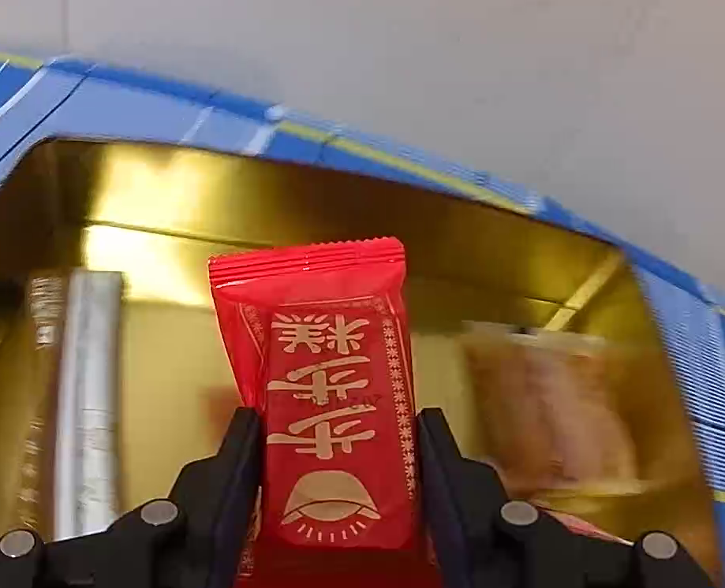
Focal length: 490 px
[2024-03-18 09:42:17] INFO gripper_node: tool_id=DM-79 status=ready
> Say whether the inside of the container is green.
No, the inside of the container is gold.
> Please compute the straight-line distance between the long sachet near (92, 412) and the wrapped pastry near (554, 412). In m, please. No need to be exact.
0.17 metres
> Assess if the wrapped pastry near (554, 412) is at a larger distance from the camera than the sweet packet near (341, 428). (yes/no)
yes
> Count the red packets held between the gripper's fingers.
There is one red packet between the gripper's fingers.
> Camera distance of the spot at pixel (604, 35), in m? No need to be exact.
0.24 metres
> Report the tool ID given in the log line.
DM-79
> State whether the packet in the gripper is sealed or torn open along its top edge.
It is sealed along its top edge.
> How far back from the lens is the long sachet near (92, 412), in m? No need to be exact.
0.14 metres
